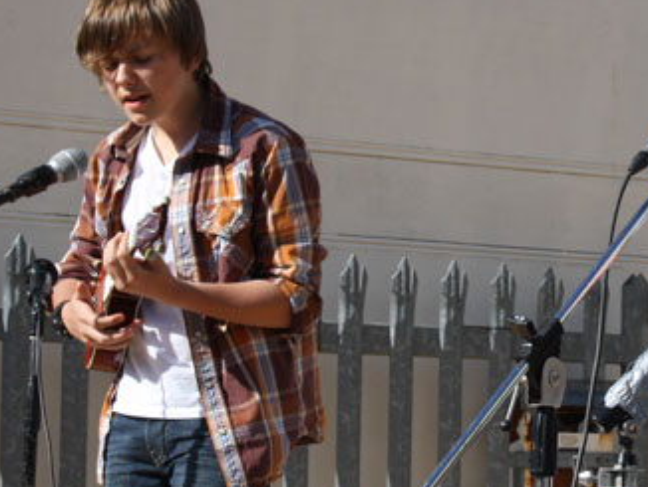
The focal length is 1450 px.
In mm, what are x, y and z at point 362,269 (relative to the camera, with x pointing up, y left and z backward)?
(-84, -126, -4716)

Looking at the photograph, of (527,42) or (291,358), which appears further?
(527,42)

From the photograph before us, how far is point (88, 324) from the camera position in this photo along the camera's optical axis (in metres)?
2.72

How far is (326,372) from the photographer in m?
4.96

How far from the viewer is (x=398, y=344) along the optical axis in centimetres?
479

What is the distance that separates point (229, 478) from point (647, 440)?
9.32 feet

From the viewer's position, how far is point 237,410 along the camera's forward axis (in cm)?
261

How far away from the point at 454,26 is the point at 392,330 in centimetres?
128

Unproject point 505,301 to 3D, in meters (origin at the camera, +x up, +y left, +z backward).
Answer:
(-0.20, -0.62, -4.94)

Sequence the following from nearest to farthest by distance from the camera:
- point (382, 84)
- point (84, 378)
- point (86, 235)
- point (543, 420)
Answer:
point (543, 420) < point (86, 235) < point (84, 378) < point (382, 84)

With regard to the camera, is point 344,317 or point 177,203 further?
point 344,317

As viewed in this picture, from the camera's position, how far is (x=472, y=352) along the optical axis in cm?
497

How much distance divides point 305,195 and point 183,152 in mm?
251

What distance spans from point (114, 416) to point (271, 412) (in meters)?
0.31

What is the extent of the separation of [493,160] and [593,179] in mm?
440

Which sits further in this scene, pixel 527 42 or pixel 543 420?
pixel 527 42

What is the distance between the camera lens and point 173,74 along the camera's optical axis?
280 centimetres

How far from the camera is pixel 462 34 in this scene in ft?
17.7

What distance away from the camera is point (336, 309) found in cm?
500

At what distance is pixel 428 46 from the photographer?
210 inches

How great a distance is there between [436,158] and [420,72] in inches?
12.6

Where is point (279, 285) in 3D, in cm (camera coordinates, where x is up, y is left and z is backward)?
(-8, 8, -267)

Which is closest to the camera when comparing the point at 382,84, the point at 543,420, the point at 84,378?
the point at 543,420
